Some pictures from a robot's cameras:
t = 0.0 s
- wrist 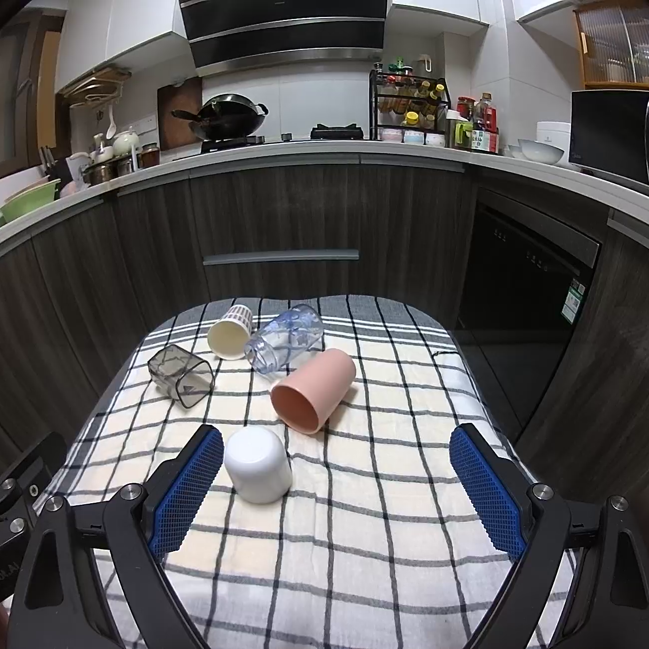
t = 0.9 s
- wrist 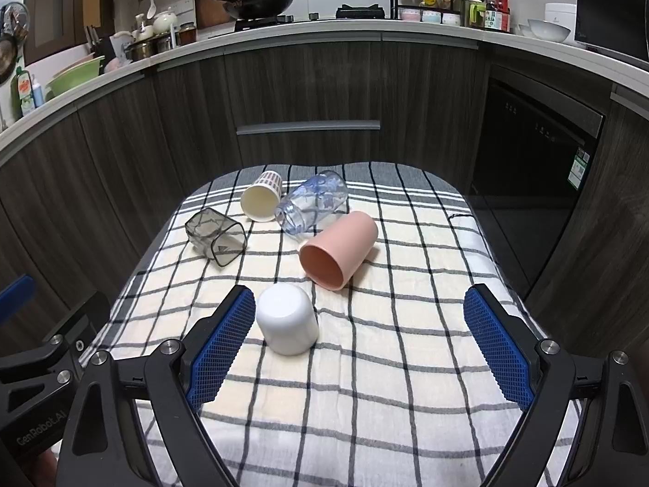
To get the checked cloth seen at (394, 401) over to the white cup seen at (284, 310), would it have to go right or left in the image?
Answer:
left
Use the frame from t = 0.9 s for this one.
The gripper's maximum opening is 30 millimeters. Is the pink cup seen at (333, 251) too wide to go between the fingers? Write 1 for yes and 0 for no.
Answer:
1
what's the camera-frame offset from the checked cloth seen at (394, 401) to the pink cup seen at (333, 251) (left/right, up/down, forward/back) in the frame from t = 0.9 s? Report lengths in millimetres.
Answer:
left: 68 millimeters, then up: 146 millimeters, then forward: 94 millimeters
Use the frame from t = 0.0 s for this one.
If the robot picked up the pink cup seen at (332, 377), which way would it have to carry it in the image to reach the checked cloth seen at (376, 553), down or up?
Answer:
down
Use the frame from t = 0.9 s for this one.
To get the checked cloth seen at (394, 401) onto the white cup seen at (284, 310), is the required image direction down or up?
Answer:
up
